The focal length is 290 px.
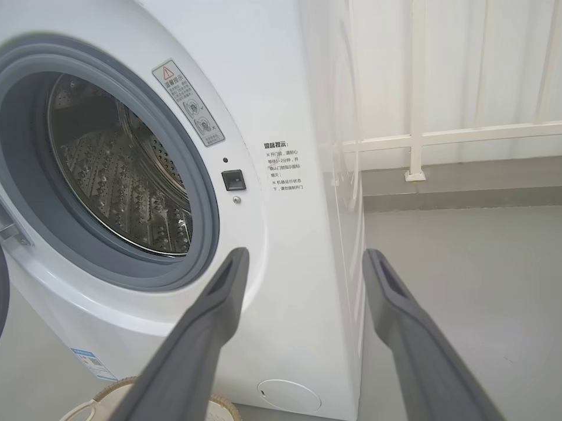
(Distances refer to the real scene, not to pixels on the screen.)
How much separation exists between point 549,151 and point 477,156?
0.243 m

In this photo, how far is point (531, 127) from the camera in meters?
0.848

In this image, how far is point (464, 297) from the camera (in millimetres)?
646

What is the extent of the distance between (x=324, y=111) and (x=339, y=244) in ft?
0.461

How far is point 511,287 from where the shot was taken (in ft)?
2.089

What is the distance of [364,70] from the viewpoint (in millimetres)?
923

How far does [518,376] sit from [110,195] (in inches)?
34.11

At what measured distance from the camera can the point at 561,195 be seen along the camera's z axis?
0.884 m

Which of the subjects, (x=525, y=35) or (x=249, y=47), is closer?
(x=249, y=47)

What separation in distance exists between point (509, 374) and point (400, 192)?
0.628m

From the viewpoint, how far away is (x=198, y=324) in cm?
7.0

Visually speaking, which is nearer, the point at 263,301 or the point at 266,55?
the point at 266,55

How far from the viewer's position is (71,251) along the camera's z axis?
0.439 m

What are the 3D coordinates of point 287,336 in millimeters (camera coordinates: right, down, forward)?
(8, 165, 372)

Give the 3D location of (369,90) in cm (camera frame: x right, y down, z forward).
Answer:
(29.8, -40.7, 95.3)

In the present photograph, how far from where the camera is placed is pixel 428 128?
99.1 cm

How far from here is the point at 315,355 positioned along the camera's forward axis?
0.376 metres

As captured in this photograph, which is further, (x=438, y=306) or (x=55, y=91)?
(x=438, y=306)

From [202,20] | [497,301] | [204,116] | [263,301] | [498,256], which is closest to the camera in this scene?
[202,20]

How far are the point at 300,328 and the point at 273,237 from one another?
139 millimetres

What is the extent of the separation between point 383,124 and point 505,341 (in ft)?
2.416

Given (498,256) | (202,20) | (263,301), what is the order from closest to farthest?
(202,20) → (263,301) → (498,256)

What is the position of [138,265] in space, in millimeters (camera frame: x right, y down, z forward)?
(-227, 89, 465)
